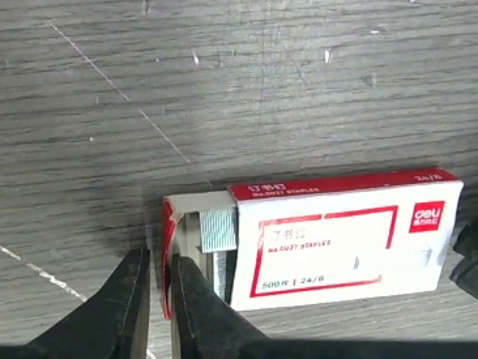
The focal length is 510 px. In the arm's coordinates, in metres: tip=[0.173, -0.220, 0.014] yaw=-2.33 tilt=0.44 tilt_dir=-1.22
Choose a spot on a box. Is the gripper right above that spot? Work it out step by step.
Box: pixel (345, 238)
Going straight down, the gripper lands at: (154, 255)
Gap right in the picture ≈ 0.053 m
Gap up in the picture ≈ 0.009 m
Picture right, in the arm's axes = (cos(yaw), sin(yaw)) = (cos(-2.33), sin(-2.33)) = (-0.688, -0.725)
Picture up, in the arm's axes = (-sin(yaw), cos(yaw)) = (0.725, -0.688)
Move = gap right × picture right + gap up × picture up = 0.053 × (-0.688, -0.725) + 0.009 × (0.725, -0.688) = (-0.030, -0.045) m
Goal = tip + move = (0.173, -0.220) + (-0.030, -0.045) = (0.143, -0.265) m
Length of the move = √((-0.030)² + (-0.045)²) = 0.054 m
Lined up (within 0.02 m)? 0.054 ≥ 0.02, so no
